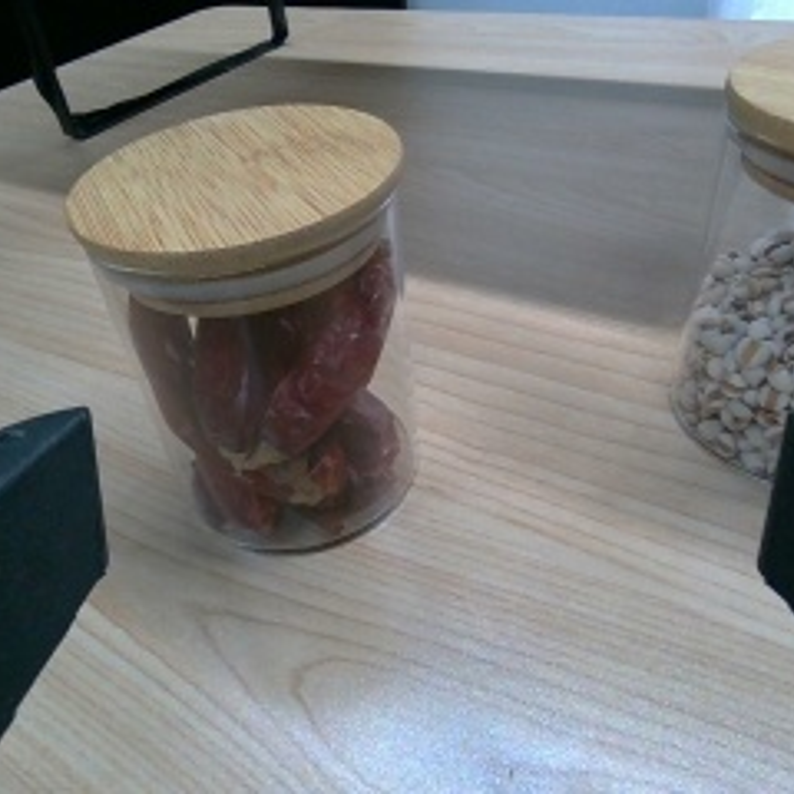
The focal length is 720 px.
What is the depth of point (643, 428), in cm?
21.3
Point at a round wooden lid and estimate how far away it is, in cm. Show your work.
Position in the image: (243, 190)
Opposite edges: (69, 226), (400, 160)
Size in the image = √((400 - 69)² + (226 - 160)²) = 338 px
Physical size ≈ 6.9 cm
Distance from the camera = focal length × physical size / size in the image = 720 × 6.9 / 338 = 14.7 cm
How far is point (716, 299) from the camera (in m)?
0.18
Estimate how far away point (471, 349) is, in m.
0.25
